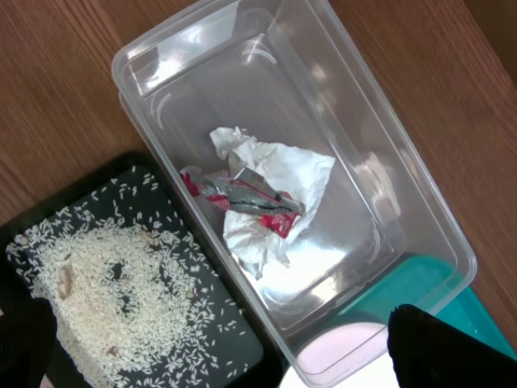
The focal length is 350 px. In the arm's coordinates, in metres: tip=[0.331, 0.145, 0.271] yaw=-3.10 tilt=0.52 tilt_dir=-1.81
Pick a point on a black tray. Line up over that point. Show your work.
Black tray: at (5, 285)
Going straight down, the gripper lands at: (180, 238)
Offset right in the picture ≈ -0.169 m
Offset up in the picture ≈ -0.046 m
Picture right, in the arm's axes = (cos(yaw), sin(yaw)) = (cos(-3.10), sin(-3.10)) = (-0.999, -0.042)
Picture up, in the arm's axes = (-sin(yaw), cos(yaw)) = (0.042, -0.999)
Move = offset right × picture right + offset up × picture up = -0.169 × (-0.999, -0.042) + (-0.046) × (0.042, -0.999) = (0.167, 0.053) m
Target = tip + move = (0.331, 0.145) + (0.167, 0.053) = (0.498, 0.198) m
Length of the move = √(0.167² + 0.053²) = 0.175 m
Already lined up (within 0.02 m)? 0.175 ≥ 0.02, so no
